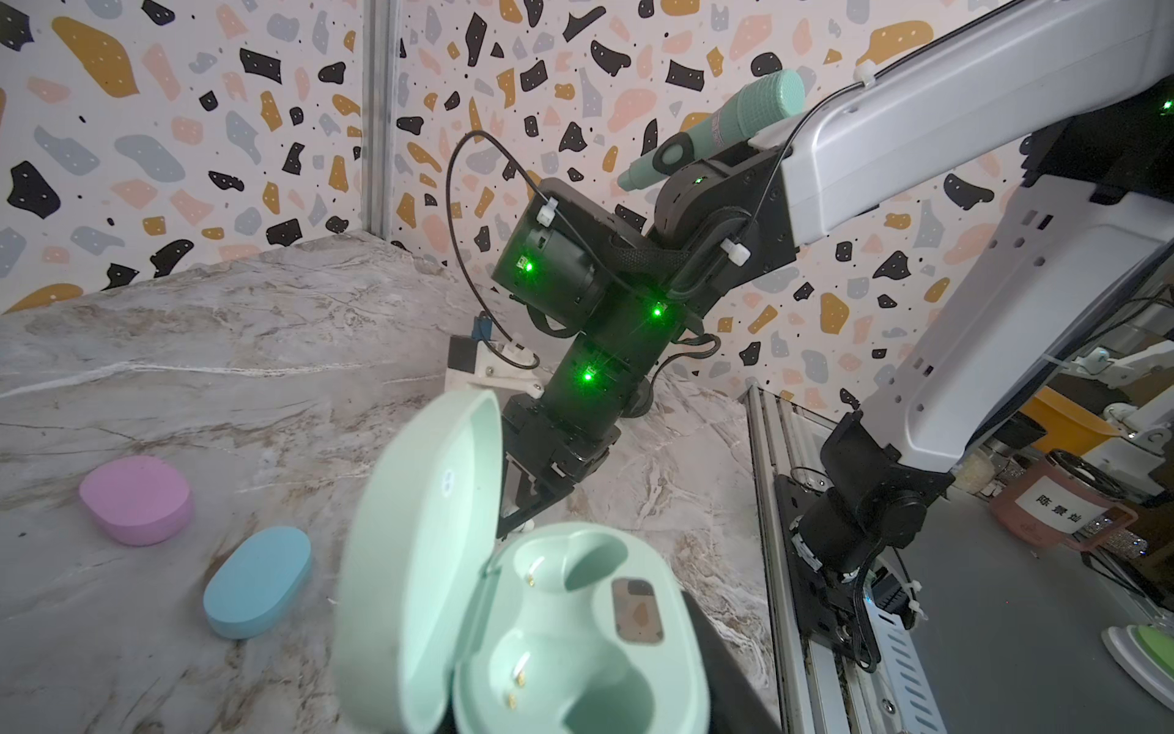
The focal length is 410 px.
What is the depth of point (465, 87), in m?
0.630
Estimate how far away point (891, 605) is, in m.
0.417
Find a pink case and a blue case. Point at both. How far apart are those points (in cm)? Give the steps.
Pink case: pixel (136, 499), depth: about 25.3 cm
Blue case: pixel (257, 582), depth: about 24.0 cm
Difference across the image: about 9.5 cm
Depth difference = 25.3 - 24.0 = 1.3 cm
Straight-line distance = sqrt(difference across the image^2 + depth difference^2) = sqrt(9.5^2 + 1.3^2) = 9.6 cm
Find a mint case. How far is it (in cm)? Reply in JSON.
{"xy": [552, 629], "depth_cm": 6.6}
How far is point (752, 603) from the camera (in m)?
0.367
